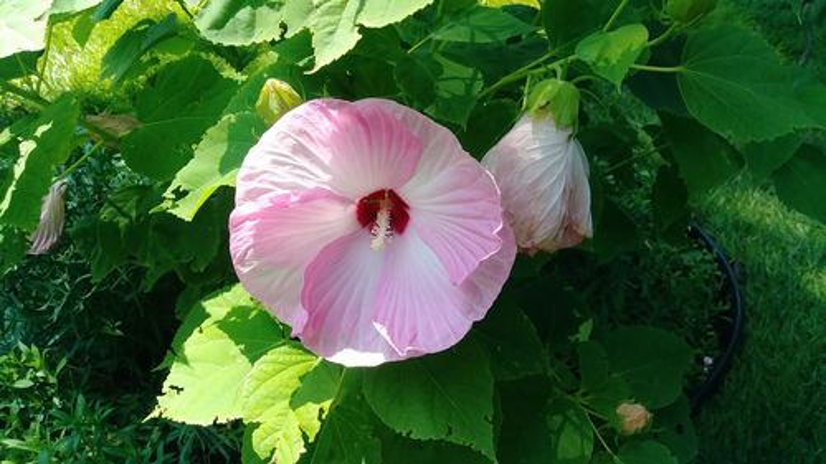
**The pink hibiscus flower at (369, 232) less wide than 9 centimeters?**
No

